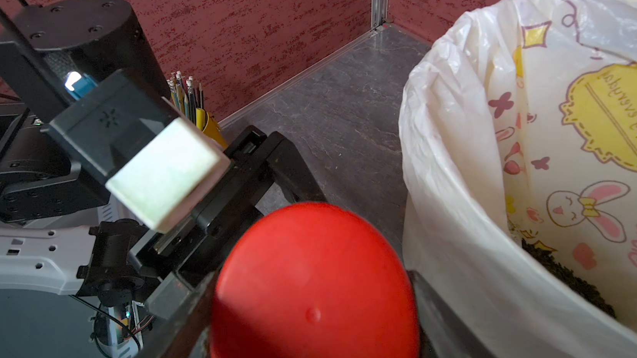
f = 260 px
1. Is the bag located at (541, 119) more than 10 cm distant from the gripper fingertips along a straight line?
Yes.
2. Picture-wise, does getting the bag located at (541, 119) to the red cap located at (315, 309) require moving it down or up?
down
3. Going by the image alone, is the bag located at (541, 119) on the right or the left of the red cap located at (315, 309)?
right
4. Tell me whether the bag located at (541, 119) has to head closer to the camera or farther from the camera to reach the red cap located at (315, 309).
closer
